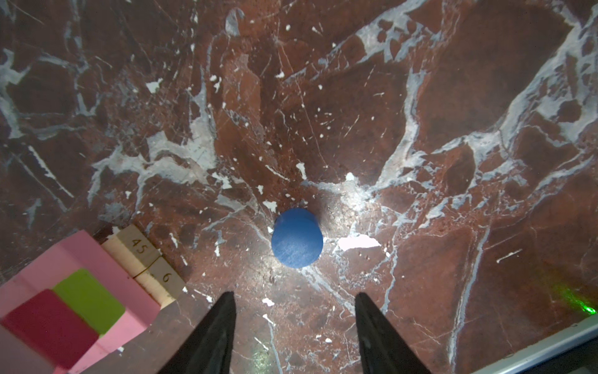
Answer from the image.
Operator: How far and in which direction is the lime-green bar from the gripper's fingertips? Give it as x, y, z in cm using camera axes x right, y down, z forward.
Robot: (-9.8, -0.1, 0.5)
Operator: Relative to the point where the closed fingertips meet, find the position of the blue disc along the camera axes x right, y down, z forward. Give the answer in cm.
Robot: (0.0, -2.4, 2.5)
